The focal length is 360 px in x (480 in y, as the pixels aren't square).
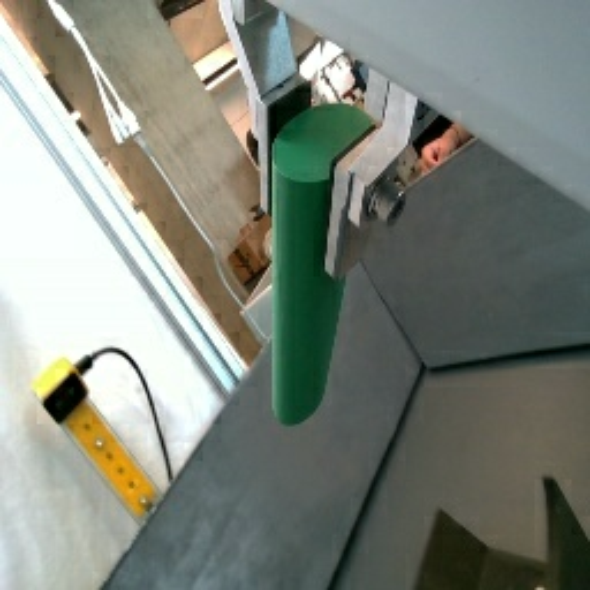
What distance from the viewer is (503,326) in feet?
1.32

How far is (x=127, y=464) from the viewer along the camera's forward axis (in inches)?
18.37

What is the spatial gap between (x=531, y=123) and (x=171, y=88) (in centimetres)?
344.4

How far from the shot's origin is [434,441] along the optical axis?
0.40 m

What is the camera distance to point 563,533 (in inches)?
7.85

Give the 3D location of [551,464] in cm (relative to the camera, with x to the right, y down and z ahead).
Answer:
(21.7, 10.3, 29.4)

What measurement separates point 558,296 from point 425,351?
17.2 centimetres

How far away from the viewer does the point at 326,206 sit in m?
0.12

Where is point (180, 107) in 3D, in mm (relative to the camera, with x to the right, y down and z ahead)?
(-922, -1230, 3088)

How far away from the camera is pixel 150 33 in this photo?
3059 millimetres

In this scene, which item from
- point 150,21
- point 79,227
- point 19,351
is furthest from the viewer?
point 150,21

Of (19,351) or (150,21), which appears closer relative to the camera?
(19,351)

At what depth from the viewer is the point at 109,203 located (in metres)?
0.53

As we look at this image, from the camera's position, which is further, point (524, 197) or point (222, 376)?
point (222, 376)

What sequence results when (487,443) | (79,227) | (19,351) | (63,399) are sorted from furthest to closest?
(79,227)
(19,351)
(63,399)
(487,443)

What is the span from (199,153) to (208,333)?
2793 mm

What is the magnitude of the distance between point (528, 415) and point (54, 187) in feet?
2.05

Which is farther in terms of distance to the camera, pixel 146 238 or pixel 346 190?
pixel 146 238

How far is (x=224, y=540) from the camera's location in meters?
0.40

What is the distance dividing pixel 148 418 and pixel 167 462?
0.06 m

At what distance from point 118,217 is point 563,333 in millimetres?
561

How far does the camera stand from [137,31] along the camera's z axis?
2996 mm

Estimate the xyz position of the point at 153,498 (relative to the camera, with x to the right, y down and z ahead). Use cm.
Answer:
(-17.8, 19.9, 47.3)
